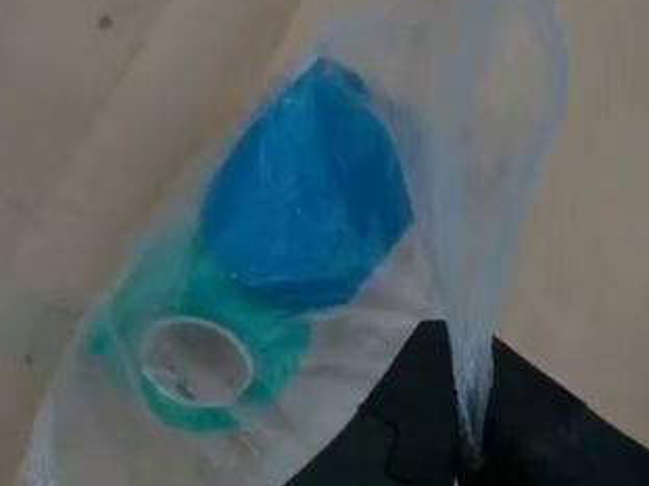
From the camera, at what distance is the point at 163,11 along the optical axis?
0.26 meters

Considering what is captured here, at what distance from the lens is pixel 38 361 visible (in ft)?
0.72

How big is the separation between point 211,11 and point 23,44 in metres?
0.07

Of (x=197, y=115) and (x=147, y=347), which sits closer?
(x=147, y=347)

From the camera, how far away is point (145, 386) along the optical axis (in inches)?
8.59

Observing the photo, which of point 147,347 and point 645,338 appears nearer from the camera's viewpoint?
point 147,347

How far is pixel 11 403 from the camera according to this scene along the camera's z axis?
8.39 inches

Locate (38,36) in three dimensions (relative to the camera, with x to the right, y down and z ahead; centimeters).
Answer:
(-9.8, -7.2, 24.2)

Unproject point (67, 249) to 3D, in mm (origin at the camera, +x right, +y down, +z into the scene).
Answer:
(-83, 2, 229)

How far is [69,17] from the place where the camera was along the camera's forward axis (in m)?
0.25

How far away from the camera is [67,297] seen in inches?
8.87

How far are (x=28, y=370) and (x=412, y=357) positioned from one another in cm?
16.6

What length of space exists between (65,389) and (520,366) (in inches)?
6.80

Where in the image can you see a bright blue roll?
[307, 197]

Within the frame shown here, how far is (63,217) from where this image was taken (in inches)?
9.08

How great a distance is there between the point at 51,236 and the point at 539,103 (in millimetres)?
208

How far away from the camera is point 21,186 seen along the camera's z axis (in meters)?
0.23
